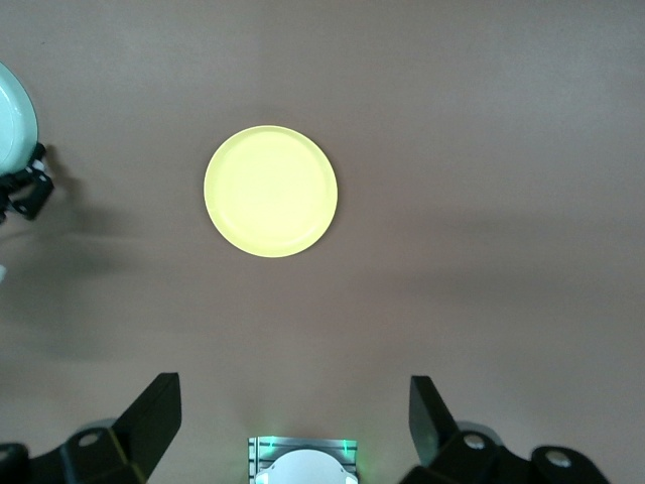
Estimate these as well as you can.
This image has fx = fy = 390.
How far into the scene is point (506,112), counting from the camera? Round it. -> 0.52 m
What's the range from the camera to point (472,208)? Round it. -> 0.56 m
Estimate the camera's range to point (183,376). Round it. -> 0.64 m
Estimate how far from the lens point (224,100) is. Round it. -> 0.52 m
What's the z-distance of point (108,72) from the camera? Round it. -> 0.51 m
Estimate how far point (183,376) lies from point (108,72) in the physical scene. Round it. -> 0.47 m
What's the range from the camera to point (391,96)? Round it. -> 0.52 m
